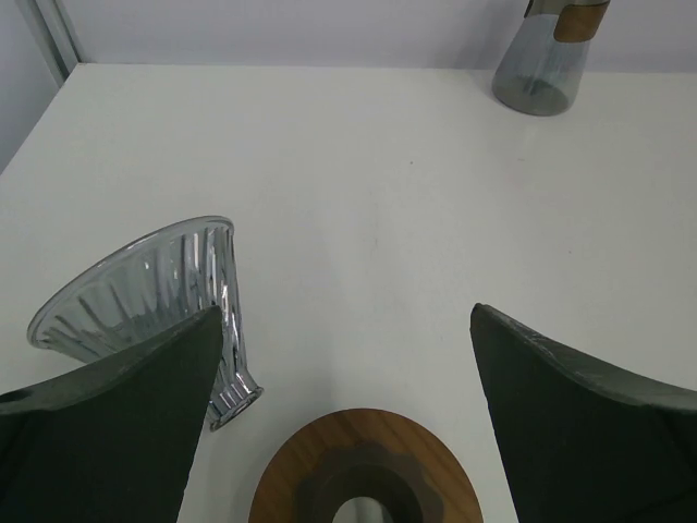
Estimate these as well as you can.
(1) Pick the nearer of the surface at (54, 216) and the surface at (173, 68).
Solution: the surface at (54, 216)
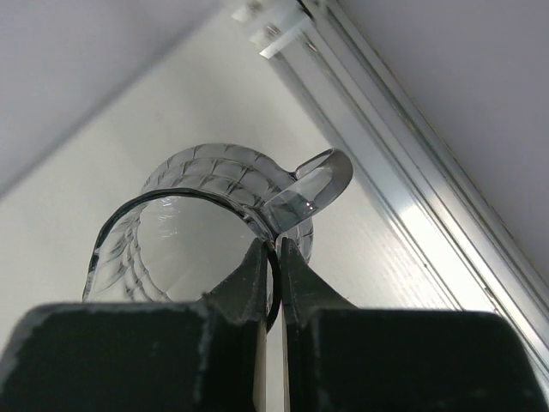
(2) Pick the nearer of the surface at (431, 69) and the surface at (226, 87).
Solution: the surface at (431, 69)
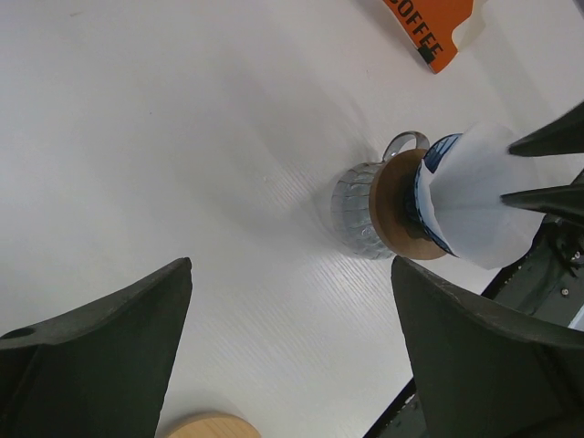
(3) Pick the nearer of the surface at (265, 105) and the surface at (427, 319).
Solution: the surface at (427, 319)
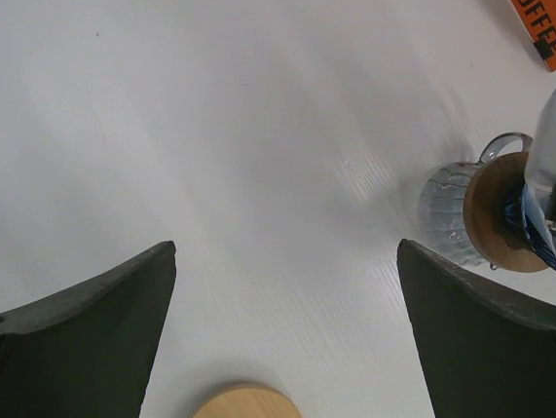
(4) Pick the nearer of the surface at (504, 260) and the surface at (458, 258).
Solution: the surface at (504, 260)
